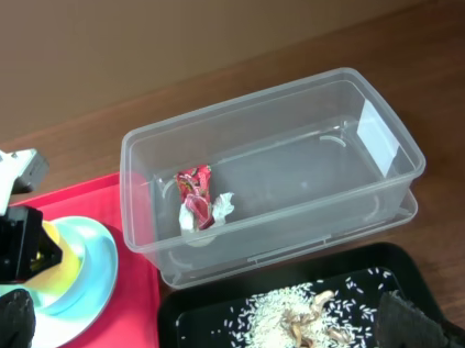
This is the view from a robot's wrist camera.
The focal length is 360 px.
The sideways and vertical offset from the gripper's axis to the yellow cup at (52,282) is 172 mm to the left and 202 mm down.
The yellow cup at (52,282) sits 356 mm from the gripper's fingertips.
